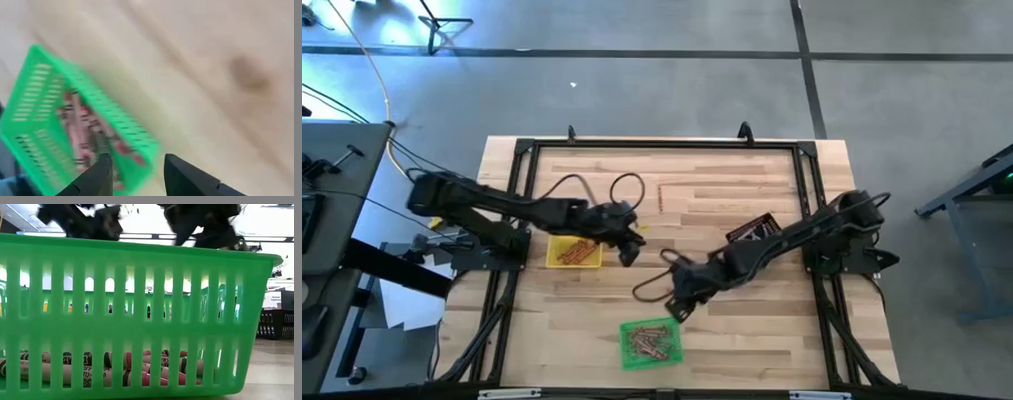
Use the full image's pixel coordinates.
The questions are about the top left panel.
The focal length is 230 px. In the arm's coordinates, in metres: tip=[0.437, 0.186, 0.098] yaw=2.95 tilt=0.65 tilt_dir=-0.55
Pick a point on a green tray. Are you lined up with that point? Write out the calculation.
Green tray: at (74, 132)
Going straight down, the gripper lands at: (202, 133)
Offset right in the image ≈ -0.135 m
Offset up in the image ≈ -0.012 m
Image right, in the arm's axes = (cos(yaw), sin(yaw)) = (cos(2.95), sin(2.95)) = (-0.982, 0.190)
Image up, in the arm's axes = (-sin(yaw), cos(yaw)) = (-0.190, -0.982)
Move = offset right * image right + offset up * image up = -0.135 * (-0.982, 0.190) + (-0.012) * (-0.190, -0.982) = (0.135, -0.014) m
Goal = tip + move = (0.437, 0.186) + (0.135, -0.014) = (0.572, 0.172) m
Distance to move = sqrt(0.135^2 + (-0.014)^2) = 0.136 m
Lined up (within 0.02 m)? 0.136 >= 0.02, so no
